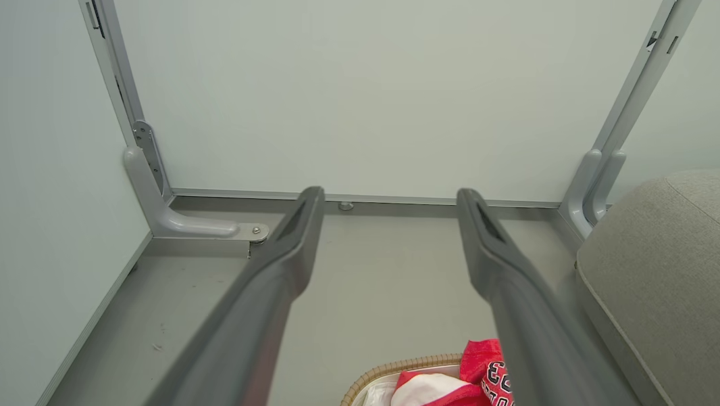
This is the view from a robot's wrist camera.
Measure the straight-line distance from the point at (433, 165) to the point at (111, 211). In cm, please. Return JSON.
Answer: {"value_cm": 61.6}
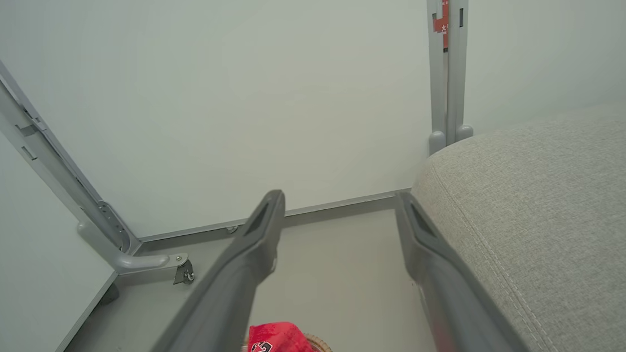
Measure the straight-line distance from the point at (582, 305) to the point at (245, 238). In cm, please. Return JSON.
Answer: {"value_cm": 24.6}
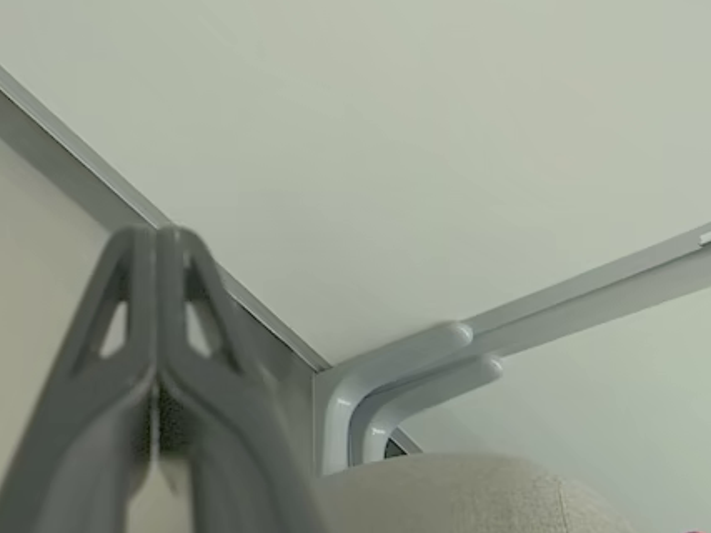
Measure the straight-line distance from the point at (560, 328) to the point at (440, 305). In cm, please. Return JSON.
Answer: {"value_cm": 12.8}
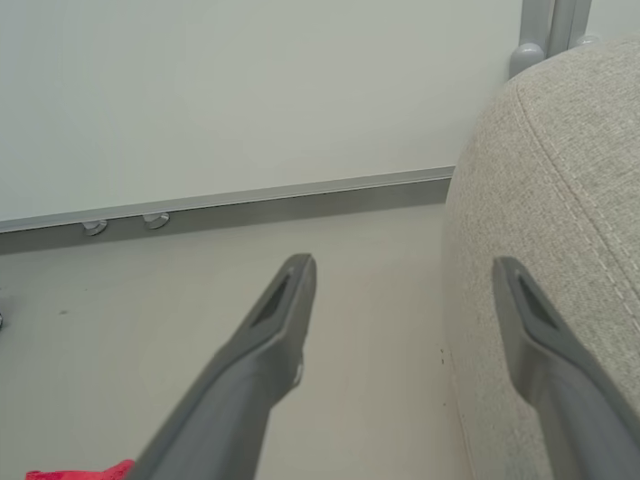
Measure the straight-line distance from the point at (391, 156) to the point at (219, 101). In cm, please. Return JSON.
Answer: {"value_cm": 23.0}
